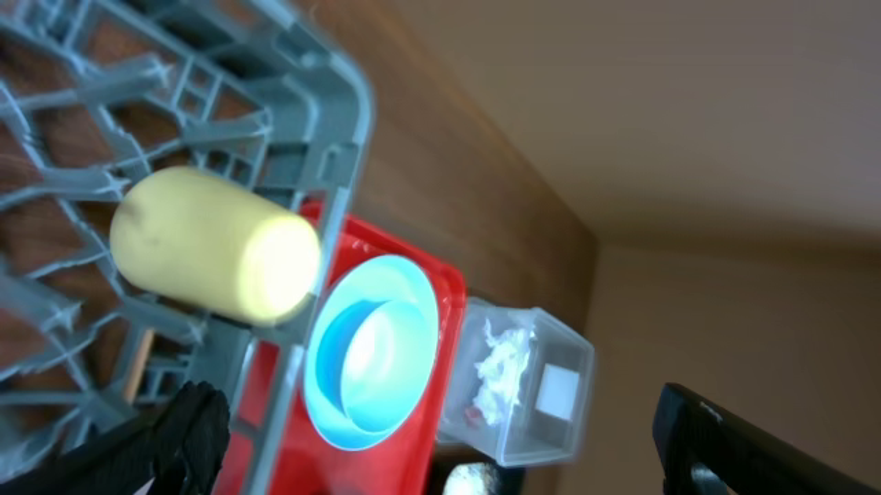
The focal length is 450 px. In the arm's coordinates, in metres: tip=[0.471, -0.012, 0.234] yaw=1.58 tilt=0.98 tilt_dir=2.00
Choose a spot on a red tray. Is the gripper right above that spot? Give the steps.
Red tray: pixel (383, 469)
Where the gripper would land: (79, 276)
Offset right in the image ≈ 0.248 m
Offset up in the image ≈ -0.244 m
Image right, in the arm's axes = (cos(yaw), sin(yaw)) = (cos(1.58), sin(1.58)) = (-0.009, 1.000)
Image up, in the arm's axes = (-sin(yaw), cos(yaw)) = (-1.000, -0.009)
Move = offset right × image right + offset up × image up = 0.248 × (-0.009, 1.000) + (-0.244) × (-1.000, -0.009) = (0.242, 0.250) m
Target = tip + move = (0.471, -0.012) + (0.242, 0.250) = (0.713, 0.238) m
Length of the move = √(0.242² + 0.250²) = 0.348 m
Lined up (within 0.02 m)? 0.348 ≥ 0.02, so no
